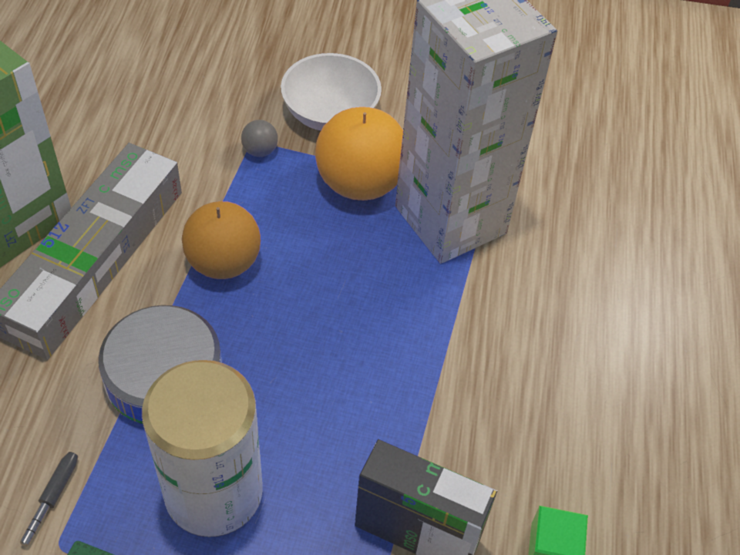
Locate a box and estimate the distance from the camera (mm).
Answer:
[469, 118], 692 mm

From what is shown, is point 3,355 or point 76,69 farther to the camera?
point 76,69

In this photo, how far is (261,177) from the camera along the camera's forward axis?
86.6 cm

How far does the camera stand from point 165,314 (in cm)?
73.8

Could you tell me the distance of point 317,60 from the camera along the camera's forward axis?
36.10 inches

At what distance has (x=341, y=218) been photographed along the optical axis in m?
0.844

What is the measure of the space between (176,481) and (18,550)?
5.41 inches

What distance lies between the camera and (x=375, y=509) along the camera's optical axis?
0.650 metres

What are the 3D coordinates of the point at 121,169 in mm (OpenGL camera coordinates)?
(-197, 85, -813)

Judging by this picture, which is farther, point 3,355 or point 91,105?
point 91,105

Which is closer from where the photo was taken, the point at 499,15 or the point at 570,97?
the point at 499,15

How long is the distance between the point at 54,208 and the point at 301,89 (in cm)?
24.6

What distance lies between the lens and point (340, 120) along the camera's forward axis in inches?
32.17

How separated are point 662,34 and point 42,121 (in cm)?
59.8

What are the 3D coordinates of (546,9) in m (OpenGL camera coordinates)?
(0.175, 0.266, -1.016)

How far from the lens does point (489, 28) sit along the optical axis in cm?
66.8

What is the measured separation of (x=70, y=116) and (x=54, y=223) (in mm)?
128

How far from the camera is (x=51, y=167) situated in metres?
0.776
